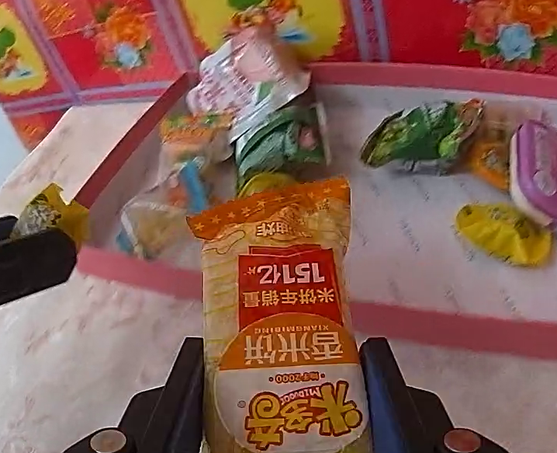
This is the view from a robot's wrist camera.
Query: If you stretched a string from point x=5, y=289 straight to point x=53, y=46, how long would it be?
Result: 34.2 centimetres
Query: If you stretched a string from point x=230, y=176 straight to point x=486, y=270, how long would it be?
Result: 15.7 centimetres
Query: If you stretched a string from point x=119, y=325 straight to point x=454, y=447, how long would it be?
Result: 19.8 centimetres
Query: Which is the far one, point x=503, y=125 or point x=5, y=289?
Result: Point x=503, y=125
